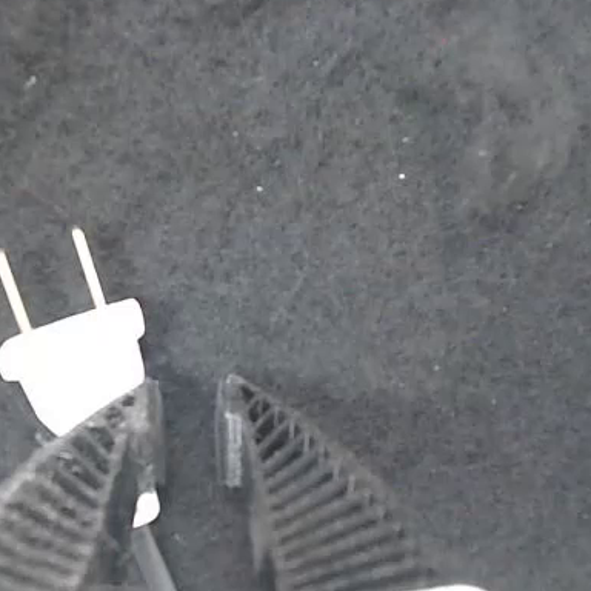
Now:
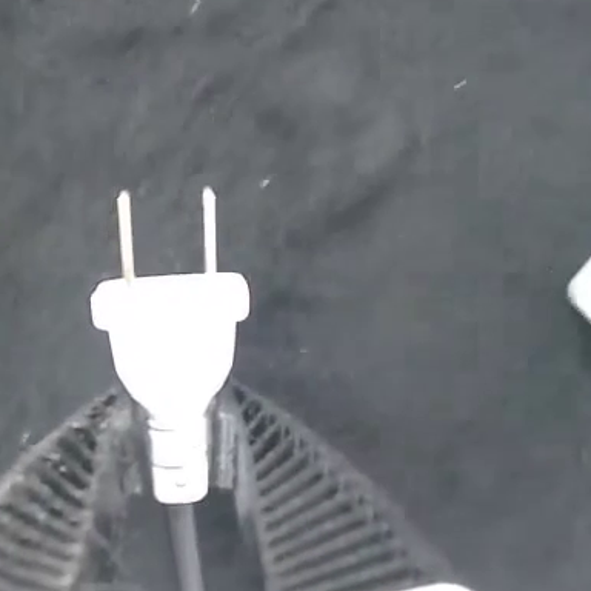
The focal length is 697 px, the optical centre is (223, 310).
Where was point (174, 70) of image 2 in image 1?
[300, 41]
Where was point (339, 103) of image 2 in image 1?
[497, 75]
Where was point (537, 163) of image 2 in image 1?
out of view
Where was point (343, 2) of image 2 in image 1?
out of view
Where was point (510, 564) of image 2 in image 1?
out of view
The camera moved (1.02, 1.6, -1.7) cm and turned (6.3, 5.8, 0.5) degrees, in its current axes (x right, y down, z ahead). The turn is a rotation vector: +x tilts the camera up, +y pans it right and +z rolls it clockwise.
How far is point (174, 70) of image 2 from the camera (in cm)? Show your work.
In image 1: (300, 41)
Lens distortion: small
Without the rotation = (300, 41) rotated by (-6.3, -5.8, -0.5) degrees = (226, 127)
Disparity in y = 127 - 70 = 57 px
Pixels from centre = 127 - 310 = -183 px
Depth = (focal length * move down - pixels from centre * move ahead) / disparity = (697 * 1.6 - (-183) * (-1.7)) / 57 = (1115.2 - 311.1) / 57 = 804.1 / 57 = 14.1 cm
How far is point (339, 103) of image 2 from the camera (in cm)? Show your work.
In image 1: (497, 75)
Lens distortion: small
Without the rotation = (497, 75) rotated by (-6.3, -5.8, -0.5) degrees = (410, 162)
Disparity in x = 410 - 339 = 71 px
Pixels from centre = 410 - 223 = 187 px
Depth = (focal length * move right - pixels from centre * move ahead) / disparity = (697 * 1.02 - 187 * (-1.7)) / 71 = (710.94 - (-317.9)) / 71 = 1028.84 / 71 = 14.5 cm
